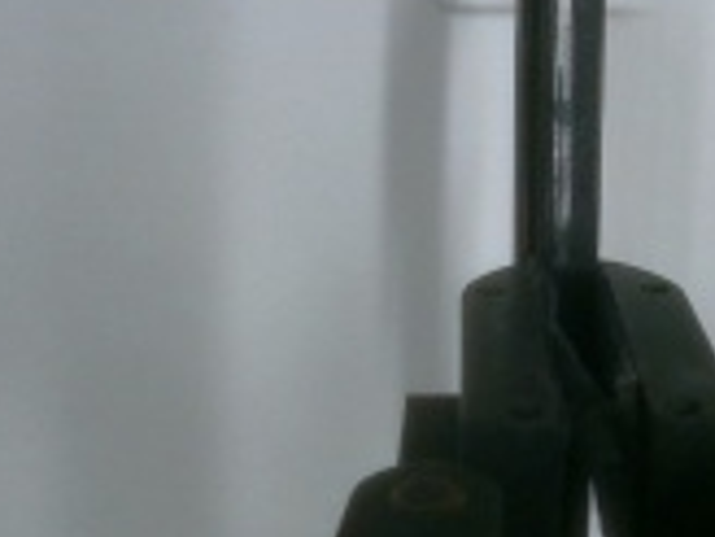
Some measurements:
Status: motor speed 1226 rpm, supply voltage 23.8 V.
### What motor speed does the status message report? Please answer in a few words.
1226 rpm

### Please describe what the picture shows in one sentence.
The picture shows a blurry close-up of dark gripper parts at the lower right, with dark upright strips extending above them, against a pale grey background with soft vertical bands.

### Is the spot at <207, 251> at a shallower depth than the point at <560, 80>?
no

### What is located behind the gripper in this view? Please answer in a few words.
A pale grey surface

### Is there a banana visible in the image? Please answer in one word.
No

